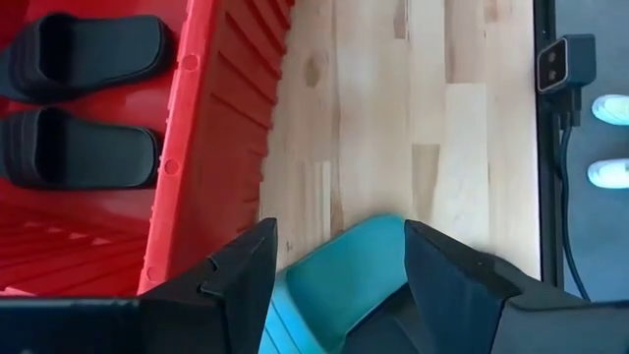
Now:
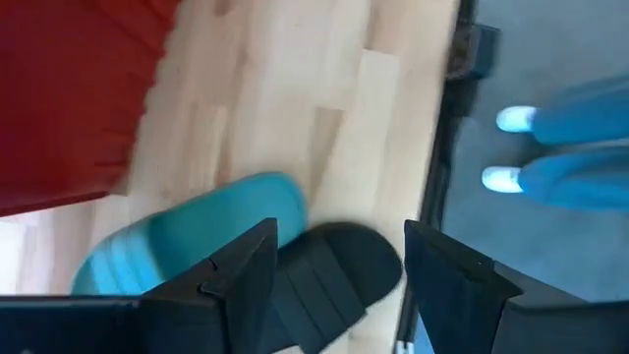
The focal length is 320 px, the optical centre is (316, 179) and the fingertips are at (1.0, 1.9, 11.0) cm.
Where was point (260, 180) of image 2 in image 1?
[372, 224]
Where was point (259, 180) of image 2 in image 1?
[371, 224]
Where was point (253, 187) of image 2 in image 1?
[366, 232]
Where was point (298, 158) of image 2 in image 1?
[404, 197]
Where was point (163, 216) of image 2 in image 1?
[293, 270]
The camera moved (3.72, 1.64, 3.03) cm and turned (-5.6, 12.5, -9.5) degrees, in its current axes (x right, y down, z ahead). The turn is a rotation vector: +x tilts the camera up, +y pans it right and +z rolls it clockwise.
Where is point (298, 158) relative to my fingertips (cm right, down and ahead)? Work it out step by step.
In image 1: (404, 197)
Lens distortion: small
Corrected for the turn = (404, 197) rotated by (5.6, -12.5, 9.5) degrees = (331, 174)
Shift in x = 331 - 298 = 33 px
Pixels from centre = 331 - 316 = 15 px
Depth = (focal length · move right - pixels from centre · move ahead) / shift = (320 · 3.72 - 15 · 3.03) / 33 = (1190.4 - 45.45) / 33 = 1144.95 / 33 = 34.7 cm
Right of the camera = (x - centre x) · depth / focal length = (298 - 316) · 34.7 / 320 = -2.0 cm
Down from the camera = (y - centre y) · depth / focal length = (158 - 179) · 34.7 / 320 = -2.3 cm
From the fingertips = (right, down, depth) - fingertips = (-2.0, -2.3, 34.7) - (1.0, 1.9, 11.0) = (-3.0, -4.2, 23.7) cm
Is that point where the fingertips would close? no
